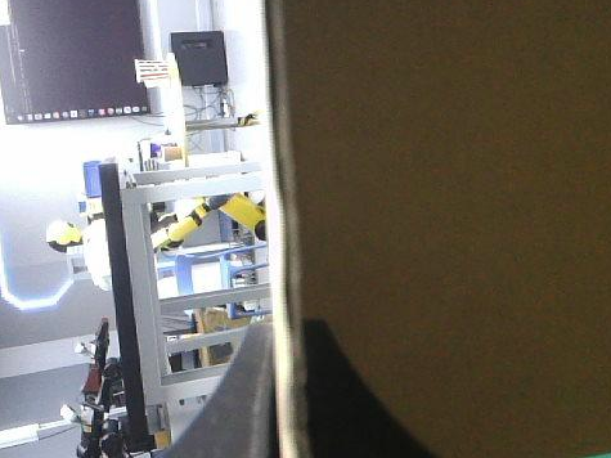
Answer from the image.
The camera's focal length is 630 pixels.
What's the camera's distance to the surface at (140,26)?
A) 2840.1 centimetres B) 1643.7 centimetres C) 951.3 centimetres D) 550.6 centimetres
D)
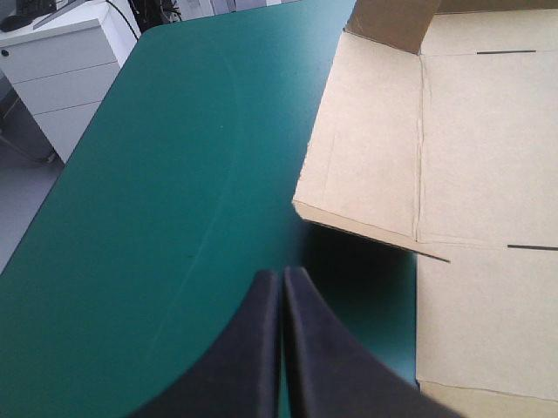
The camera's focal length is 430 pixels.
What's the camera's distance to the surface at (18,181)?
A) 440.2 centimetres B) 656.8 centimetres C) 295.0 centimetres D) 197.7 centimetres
D)
